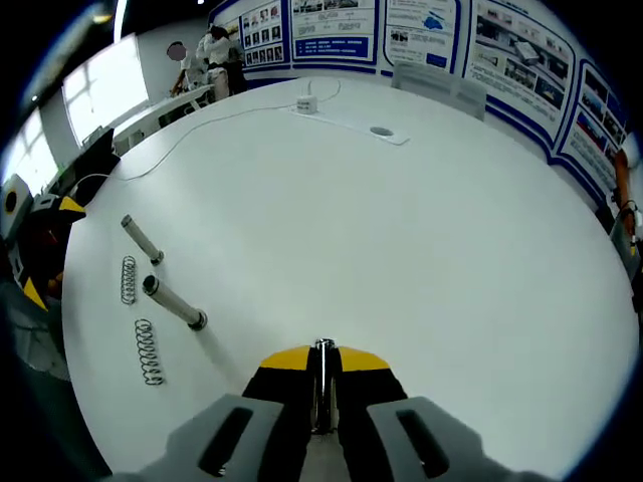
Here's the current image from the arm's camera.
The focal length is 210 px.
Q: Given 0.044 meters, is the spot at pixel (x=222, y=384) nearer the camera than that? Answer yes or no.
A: no
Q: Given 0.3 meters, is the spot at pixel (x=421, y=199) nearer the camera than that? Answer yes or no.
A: yes
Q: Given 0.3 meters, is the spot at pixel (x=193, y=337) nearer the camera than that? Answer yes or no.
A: yes
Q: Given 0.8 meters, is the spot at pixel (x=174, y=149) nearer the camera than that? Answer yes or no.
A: yes
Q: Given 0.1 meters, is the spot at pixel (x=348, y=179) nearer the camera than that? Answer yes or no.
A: no
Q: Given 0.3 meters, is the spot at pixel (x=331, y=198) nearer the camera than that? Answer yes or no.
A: yes
